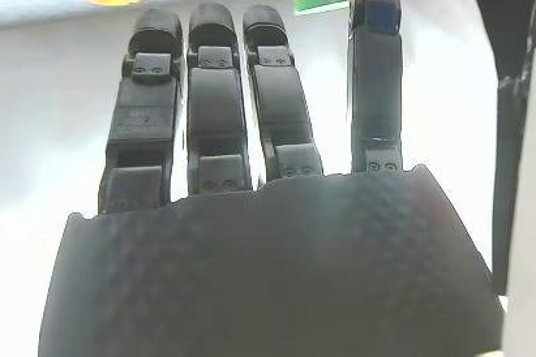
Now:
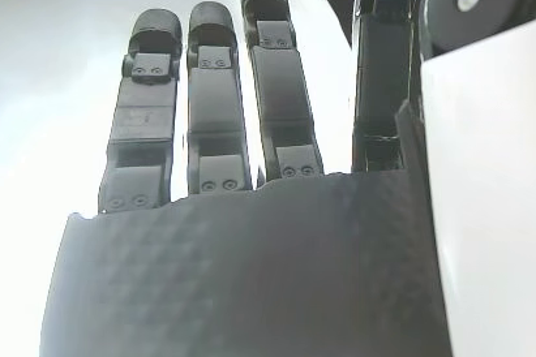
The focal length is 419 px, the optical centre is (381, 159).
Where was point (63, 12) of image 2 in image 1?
[295, 36]
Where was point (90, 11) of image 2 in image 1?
[313, 37]
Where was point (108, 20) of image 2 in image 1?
[324, 45]
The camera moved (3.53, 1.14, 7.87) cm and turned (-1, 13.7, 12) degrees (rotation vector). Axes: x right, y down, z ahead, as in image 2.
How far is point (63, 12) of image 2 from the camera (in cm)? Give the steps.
Match in image 1: (295, 36)
Lens distortion: too large to triangulate
Depth ≈ 30.6 cm
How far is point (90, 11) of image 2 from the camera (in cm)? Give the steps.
Match in image 1: (313, 37)
Lens distortion: too large to triangulate
Depth ≈ 31.9 cm
